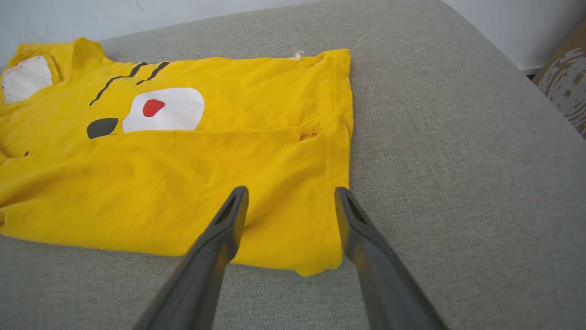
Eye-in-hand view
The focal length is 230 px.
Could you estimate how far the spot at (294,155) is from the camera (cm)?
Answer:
Roughly 17.8 centimeters from the viewpoint.
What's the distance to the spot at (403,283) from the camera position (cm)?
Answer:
Approximately 6.2 centimeters.
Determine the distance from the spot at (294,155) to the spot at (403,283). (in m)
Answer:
roughly 0.126 meters
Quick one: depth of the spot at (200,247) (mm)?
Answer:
Around 74 millimeters.
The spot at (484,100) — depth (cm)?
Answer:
Maybe 21.7 centimeters.
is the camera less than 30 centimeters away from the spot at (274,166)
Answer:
Yes
